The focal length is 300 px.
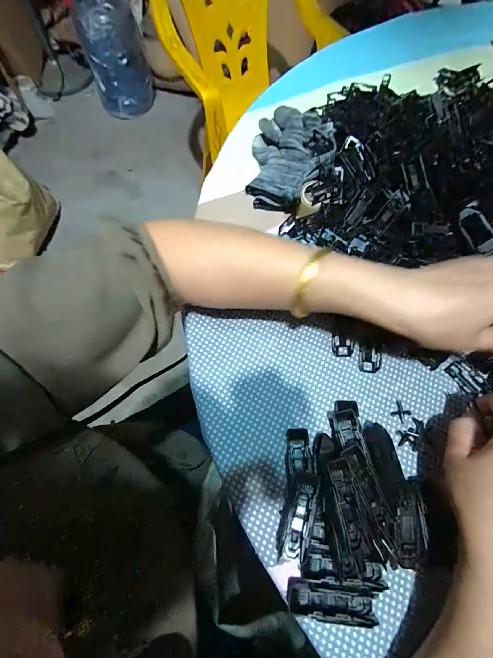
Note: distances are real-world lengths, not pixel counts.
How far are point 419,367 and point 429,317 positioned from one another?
0.107 meters

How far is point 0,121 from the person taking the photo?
5.803 feet

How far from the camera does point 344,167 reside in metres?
0.367

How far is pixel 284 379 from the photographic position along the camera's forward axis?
285 mm

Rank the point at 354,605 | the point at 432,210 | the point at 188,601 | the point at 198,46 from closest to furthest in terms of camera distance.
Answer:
the point at 354,605, the point at 188,601, the point at 432,210, the point at 198,46

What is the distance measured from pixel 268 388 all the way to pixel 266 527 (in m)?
0.121

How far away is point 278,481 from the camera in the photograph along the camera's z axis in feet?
0.795

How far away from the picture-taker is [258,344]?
304 millimetres

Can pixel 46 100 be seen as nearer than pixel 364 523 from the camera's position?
No

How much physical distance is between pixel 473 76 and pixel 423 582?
2.150 feet

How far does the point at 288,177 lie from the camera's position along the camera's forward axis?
375 mm

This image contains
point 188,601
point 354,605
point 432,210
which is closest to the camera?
point 354,605

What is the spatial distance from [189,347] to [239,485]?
144 millimetres

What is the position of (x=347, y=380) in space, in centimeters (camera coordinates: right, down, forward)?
(10.1, 5.4, 28.2)

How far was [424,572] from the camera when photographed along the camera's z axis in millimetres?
203

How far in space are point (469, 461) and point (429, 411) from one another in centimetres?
8.2

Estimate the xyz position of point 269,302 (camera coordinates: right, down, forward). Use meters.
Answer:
(0.021, -0.019, 0.259)

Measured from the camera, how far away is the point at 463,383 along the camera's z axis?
10.87 inches

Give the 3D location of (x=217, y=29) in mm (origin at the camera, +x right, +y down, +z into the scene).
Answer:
(-92, -1011, 1191)

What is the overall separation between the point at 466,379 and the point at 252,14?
4.731 ft

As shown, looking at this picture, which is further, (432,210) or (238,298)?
(432,210)

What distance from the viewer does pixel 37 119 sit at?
2.064 metres

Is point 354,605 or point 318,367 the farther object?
point 318,367
